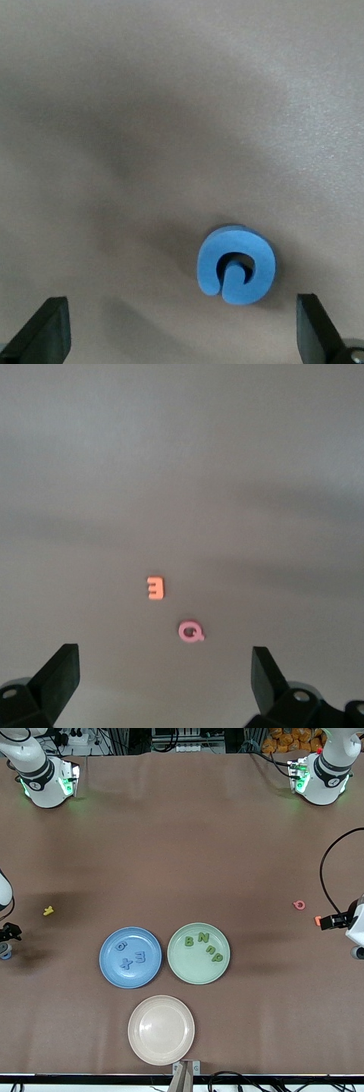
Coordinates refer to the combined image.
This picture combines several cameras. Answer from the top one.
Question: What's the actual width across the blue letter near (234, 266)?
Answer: 3.3 centimeters.

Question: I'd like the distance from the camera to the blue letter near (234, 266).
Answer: 15.4 centimeters.

